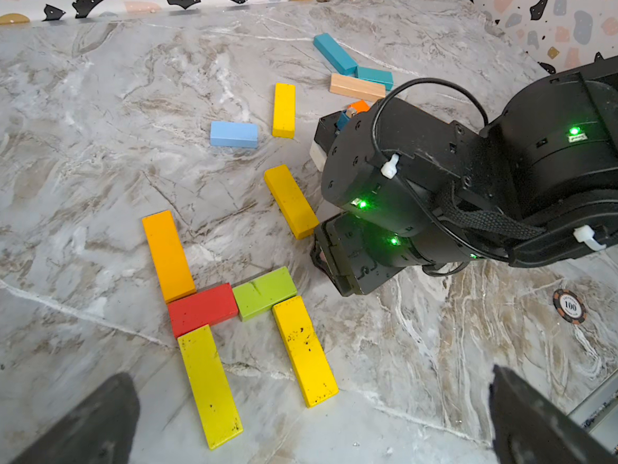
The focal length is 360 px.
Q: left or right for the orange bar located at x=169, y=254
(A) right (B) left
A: (B) left
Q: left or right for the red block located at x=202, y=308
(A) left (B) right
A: (A) left
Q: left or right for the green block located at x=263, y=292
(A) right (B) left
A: (B) left
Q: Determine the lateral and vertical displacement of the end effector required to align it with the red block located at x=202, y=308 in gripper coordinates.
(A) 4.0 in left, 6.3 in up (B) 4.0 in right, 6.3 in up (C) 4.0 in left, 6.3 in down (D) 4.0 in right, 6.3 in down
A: (C) 4.0 in left, 6.3 in down
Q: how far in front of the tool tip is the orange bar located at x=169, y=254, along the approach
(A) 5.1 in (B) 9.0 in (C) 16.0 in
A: (B) 9.0 in
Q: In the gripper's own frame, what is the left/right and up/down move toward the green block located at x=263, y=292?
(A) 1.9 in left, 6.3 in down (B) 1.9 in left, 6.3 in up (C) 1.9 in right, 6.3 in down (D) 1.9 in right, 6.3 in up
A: (A) 1.9 in left, 6.3 in down
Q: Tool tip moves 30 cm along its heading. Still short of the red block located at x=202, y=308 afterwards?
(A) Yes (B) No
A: (B) No
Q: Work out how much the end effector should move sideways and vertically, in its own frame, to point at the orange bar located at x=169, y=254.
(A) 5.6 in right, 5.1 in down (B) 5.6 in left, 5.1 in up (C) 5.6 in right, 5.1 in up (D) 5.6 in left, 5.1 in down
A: (D) 5.6 in left, 5.1 in down
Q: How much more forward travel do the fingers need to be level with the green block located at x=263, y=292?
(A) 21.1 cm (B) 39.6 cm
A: (A) 21.1 cm
